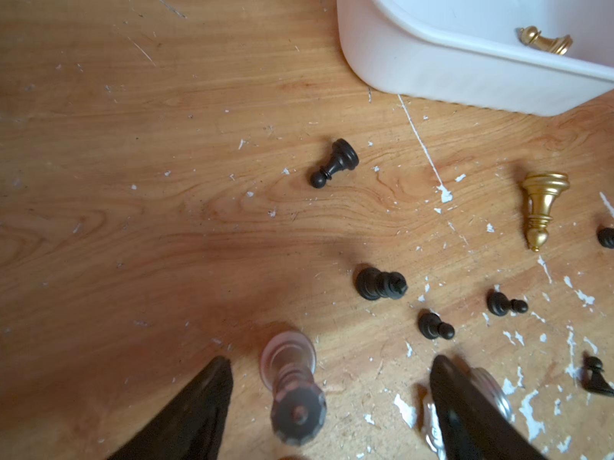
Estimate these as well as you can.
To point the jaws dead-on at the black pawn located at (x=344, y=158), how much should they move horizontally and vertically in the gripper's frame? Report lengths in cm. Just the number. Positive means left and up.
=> (-0.9, 4.8)
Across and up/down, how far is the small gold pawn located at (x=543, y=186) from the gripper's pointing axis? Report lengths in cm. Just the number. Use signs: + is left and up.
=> (-16.1, 2.3)
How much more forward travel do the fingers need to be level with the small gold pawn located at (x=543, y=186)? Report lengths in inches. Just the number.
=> 4.8
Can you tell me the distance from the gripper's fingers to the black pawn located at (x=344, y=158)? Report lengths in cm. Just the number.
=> 11.2
